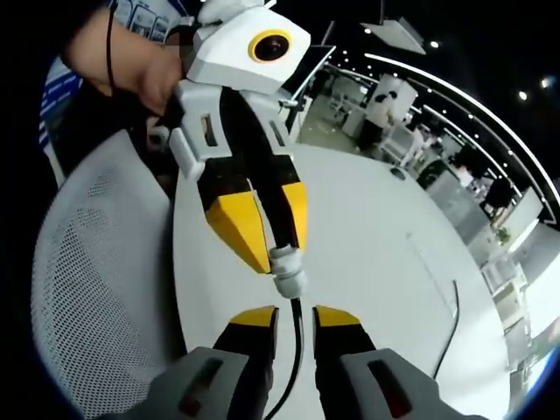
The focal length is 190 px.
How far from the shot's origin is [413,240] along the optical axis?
1.543 feet

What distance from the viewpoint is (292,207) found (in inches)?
4.59

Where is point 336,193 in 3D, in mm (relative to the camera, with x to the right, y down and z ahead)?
(128, -63, 480)

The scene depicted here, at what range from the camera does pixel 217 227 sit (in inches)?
3.62

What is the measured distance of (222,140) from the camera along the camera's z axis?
0.092 meters

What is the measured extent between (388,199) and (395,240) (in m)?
0.217

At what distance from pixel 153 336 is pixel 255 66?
0.286 m

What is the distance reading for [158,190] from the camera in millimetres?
269

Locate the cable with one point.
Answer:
(298, 345)

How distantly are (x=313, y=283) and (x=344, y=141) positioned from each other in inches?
144.65

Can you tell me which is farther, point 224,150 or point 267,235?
point 267,235

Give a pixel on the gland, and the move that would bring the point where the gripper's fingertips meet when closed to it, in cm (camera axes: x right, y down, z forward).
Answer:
(287, 268), offset (-0.4, -3.3, -2.3)

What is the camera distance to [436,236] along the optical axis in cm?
55.9

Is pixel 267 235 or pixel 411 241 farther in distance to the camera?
pixel 411 241

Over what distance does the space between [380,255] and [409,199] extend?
1.557ft

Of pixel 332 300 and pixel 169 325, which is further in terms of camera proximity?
pixel 332 300

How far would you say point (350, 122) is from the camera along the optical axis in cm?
356.8

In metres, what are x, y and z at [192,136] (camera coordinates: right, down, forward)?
(-0.050, -0.042, 0.080)

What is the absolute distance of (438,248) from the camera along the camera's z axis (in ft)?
1.650
